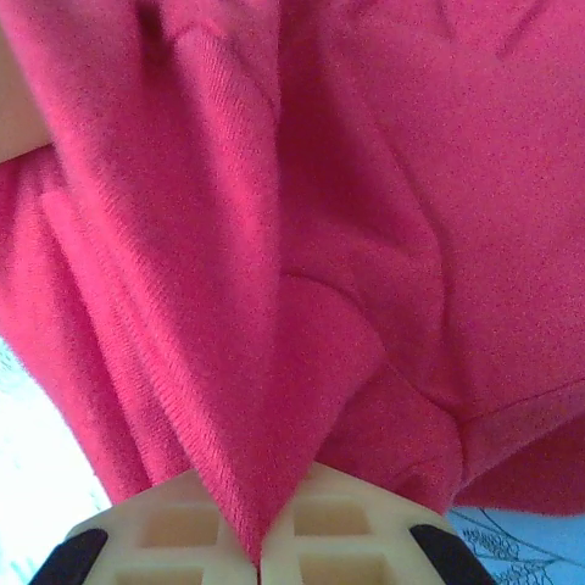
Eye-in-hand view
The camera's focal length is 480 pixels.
Is the gripper to the left or right of the red cloth at pixel x=329, y=232 in the image?
[a] right
[b] left
Answer: [b] left
Is 10 centimeters of forward travel enough to carry the fingertips beyond the point where they line up with the red cloth at pixel x=329, y=232?
[a] No
[b] Yes
Answer: [b] Yes
